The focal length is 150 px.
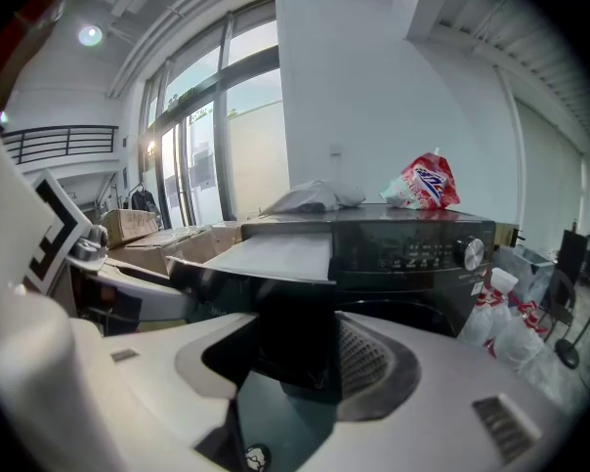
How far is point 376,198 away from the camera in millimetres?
977

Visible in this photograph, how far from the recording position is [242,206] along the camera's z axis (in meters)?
1.666

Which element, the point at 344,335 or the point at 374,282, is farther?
the point at 374,282

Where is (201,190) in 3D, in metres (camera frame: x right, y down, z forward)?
(-1.274, -0.634, 1.769)

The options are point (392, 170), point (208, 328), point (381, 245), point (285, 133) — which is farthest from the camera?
point (285, 133)

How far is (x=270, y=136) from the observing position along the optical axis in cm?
135.8

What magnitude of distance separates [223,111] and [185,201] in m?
1.354

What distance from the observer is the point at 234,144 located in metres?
1.493

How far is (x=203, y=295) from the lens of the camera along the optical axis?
117mm

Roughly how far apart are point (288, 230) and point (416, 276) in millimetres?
256

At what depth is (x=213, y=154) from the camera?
1.578 meters

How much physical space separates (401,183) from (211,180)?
1.989 meters

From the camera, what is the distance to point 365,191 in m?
0.988

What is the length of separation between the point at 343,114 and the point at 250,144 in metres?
1.020

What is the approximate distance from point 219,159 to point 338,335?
1.986 m

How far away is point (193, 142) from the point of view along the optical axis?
1.625m

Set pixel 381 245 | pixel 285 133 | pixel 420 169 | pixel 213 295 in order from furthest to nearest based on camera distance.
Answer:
1. pixel 285 133
2. pixel 420 169
3. pixel 381 245
4. pixel 213 295

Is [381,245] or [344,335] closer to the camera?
[344,335]

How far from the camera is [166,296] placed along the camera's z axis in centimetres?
9.3

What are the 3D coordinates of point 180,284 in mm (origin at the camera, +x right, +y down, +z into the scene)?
(-121, 51, 127)

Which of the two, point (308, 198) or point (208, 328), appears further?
point (308, 198)

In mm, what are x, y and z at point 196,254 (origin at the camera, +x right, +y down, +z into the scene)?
(-417, 77, 554)

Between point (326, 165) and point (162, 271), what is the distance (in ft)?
3.709
